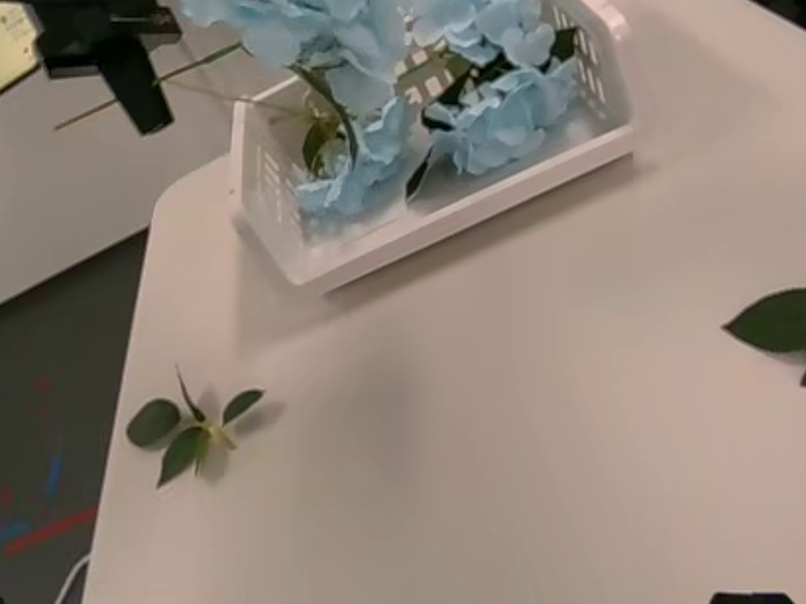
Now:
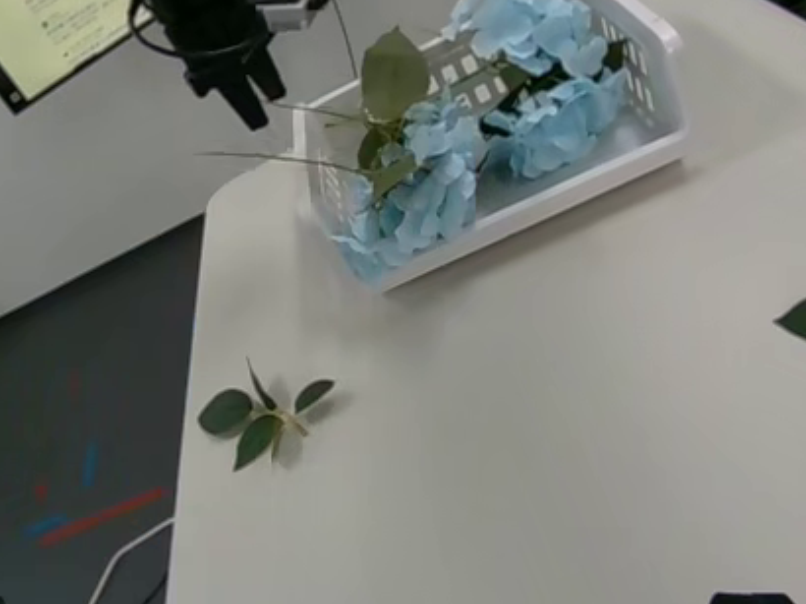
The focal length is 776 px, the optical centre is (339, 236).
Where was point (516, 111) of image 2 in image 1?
[459, 103]
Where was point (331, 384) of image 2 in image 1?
[260, 394]
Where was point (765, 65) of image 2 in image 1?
[723, 55]
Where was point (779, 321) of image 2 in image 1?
[727, 327]
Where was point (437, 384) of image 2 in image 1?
[370, 394]
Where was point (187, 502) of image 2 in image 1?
[108, 518]
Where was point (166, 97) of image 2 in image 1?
hidden
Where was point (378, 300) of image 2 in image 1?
[317, 304]
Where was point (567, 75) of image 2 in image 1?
[511, 65]
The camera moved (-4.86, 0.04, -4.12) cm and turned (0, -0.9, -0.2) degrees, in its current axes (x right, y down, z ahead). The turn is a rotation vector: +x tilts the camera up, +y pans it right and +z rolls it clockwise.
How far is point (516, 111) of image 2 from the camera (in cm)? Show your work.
In image 1: (459, 103)
Lens distortion: small
Without the rotation = (459, 103) rotated by (0, 0.9, 0.2) degrees = (472, 103)
Parallax in x = 472 - 516 = -44 px
Pixels from centre = 472 - 339 = 133 px
Depth = (focal length * move right - pixels from centre * move ahead) / parallax = (776 * (-4.86) - 133 * (-4.12)) / (-44) = (-3771.36 - (-547.96)) / (-44) = -3223.4 / (-44) = 73.3 cm
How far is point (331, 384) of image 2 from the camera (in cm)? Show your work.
In image 1: (260, 394)
Lens distortion: small
Without the rotation = (260, 394) rotated by (0, 0.9, 0.2) degrees = (272, 394)
Parallax in x = 272 - 331 = -59 px
Pixels from centre = 272 - 339 = -67 px
Depth = (focal length * move right - pixels from centre * move ahead) / parallax = (776 * (-4.86) - (-67) * (-4.12)) / (-59) = (-3771.36 - 276.04) / (-59) = -4047.4 / (-59) = 68.6 cm
